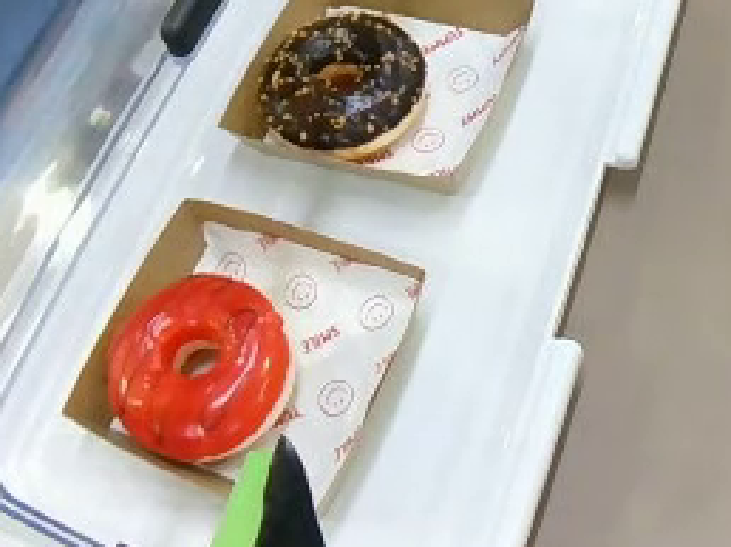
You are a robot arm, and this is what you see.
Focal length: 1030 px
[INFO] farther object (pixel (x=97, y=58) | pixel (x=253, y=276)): pixel (x=253, y=276)
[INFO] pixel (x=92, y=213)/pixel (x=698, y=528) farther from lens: pixel (x=698, y=528)
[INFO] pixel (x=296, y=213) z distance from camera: 0.544 m
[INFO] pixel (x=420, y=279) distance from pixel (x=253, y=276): 0.089 m
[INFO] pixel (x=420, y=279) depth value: 0.497 m
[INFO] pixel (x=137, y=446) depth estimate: 0.486 m
